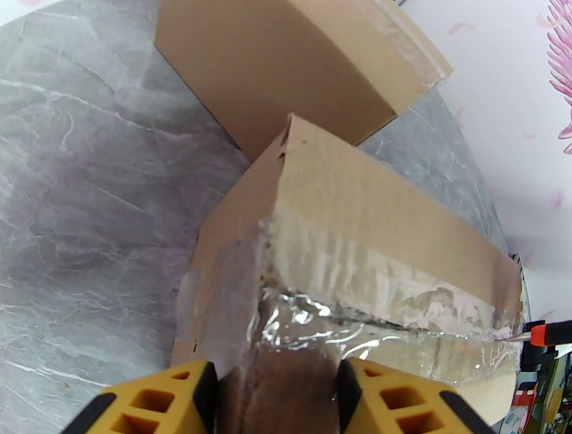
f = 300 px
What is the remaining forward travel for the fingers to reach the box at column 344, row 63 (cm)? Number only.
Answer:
11.2
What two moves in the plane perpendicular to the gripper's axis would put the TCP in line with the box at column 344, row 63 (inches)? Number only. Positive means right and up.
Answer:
(+1.3, +3.7)
